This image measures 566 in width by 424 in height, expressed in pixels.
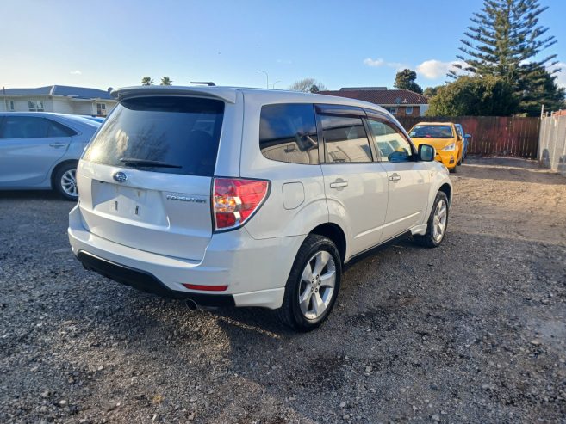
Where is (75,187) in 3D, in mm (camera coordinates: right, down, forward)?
(-3861, -465, 8062)

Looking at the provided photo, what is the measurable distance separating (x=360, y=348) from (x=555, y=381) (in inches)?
50.7

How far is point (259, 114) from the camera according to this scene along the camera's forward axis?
10.0 feet

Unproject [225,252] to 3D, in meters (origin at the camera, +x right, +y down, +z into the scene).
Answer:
(-0.36, 0.26, 2.73)

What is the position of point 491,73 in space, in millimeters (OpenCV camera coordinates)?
(19553, -13008, 40656)

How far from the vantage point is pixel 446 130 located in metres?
15.3

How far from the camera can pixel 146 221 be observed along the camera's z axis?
2.98 meters

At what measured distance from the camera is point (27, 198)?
8281 millimetres

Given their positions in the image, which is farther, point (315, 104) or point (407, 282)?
point (407, 282)

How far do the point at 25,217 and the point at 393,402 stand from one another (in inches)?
250

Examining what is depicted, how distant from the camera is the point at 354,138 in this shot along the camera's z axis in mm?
4043

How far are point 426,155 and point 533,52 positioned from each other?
140 ft

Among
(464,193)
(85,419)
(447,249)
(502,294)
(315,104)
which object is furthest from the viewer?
(464,193)

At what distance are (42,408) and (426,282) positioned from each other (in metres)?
3.61

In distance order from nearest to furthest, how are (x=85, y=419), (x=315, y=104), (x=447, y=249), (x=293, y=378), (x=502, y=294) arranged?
1. (x=85, y=419)
2. (x=293, y=378)
3. (x=315, y=104)
4. (x=502, y=294)
5. (x=447, y=249)

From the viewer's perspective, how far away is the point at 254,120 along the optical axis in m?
2.99

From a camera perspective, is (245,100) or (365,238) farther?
(365,238)

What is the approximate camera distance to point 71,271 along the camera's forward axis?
4.58 metres

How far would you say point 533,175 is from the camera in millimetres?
14836

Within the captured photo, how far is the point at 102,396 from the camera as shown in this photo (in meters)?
2.65

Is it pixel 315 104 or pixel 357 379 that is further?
pixel 315 104

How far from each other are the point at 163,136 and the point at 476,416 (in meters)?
2.68

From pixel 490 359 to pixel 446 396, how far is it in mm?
620
